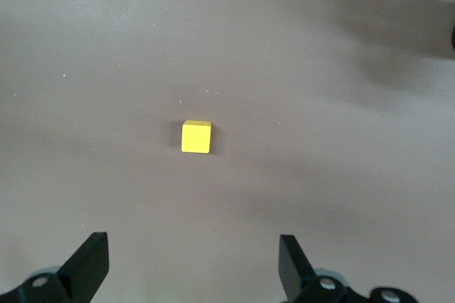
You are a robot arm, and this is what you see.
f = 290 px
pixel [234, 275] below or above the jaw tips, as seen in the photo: Below.
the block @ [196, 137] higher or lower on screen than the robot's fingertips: Higher.
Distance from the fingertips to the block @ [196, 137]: 35.7 cm.
